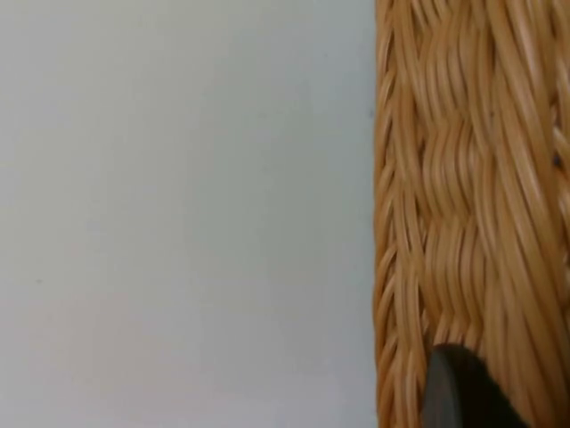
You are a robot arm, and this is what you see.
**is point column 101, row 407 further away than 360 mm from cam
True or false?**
False

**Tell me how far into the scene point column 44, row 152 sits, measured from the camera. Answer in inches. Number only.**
8.7

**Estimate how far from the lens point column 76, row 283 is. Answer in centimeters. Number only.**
22.1

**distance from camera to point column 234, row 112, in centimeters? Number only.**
25.9

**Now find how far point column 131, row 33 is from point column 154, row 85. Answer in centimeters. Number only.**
2.4

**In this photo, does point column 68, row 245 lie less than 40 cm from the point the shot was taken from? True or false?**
True

